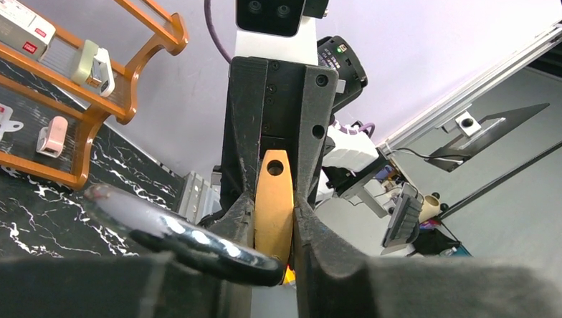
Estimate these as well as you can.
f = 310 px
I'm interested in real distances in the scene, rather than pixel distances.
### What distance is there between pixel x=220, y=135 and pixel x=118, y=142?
Taking depth into account, pixel x=220, y=135 and pixel x=118, y=142 are 9.3 inches apart.

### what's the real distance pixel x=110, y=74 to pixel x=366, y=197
The actual distance between pixel x=110, y=74 and pixel x=366, y=197 is close to 28.8 inches.

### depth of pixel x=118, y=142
In camera coordinates, pixel x=118, y=142 has a depth of 27.1 inches.

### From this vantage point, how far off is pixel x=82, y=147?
From the lens, pixel x=82, y=147 is about 21.4 inches away.

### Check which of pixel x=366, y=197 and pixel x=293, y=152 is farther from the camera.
Comparing pixel x=293, y=152 and pixel x=366, y=197, the more distant object is pixel x=366, y=197.

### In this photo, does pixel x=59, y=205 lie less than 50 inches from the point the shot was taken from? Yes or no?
yes

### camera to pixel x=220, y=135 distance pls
The depth of pixel x=220, y=135 is 31.3 inches.

